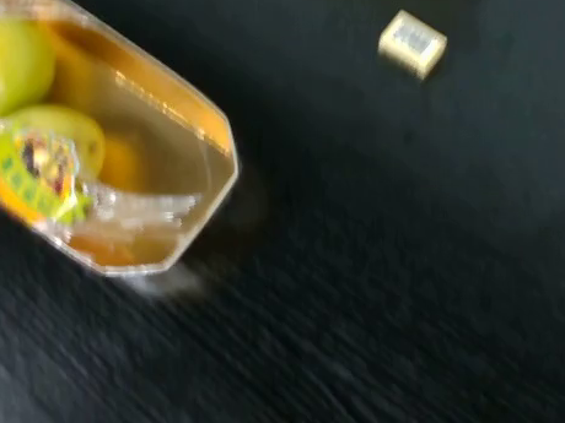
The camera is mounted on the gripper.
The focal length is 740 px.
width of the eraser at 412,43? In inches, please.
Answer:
1.5 in
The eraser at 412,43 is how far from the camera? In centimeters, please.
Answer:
44.2 cm
